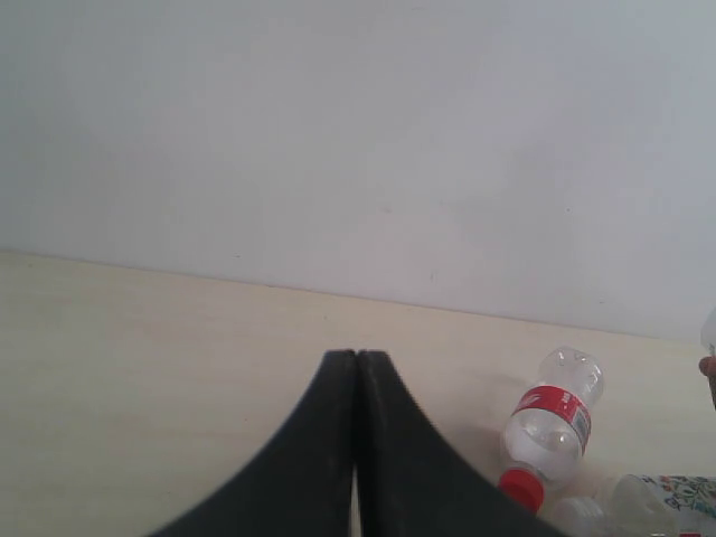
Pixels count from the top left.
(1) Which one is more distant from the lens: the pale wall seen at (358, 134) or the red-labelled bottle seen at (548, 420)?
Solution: the pale wall
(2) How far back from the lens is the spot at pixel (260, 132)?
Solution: approximately 60.7 cm
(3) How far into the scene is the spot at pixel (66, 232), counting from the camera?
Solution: approximately 65.1 cm
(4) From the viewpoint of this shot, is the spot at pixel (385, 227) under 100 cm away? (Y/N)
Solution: Y
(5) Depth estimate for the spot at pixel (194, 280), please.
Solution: approximately 68.6 cm
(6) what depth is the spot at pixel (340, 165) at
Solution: approximately 62.8 cm
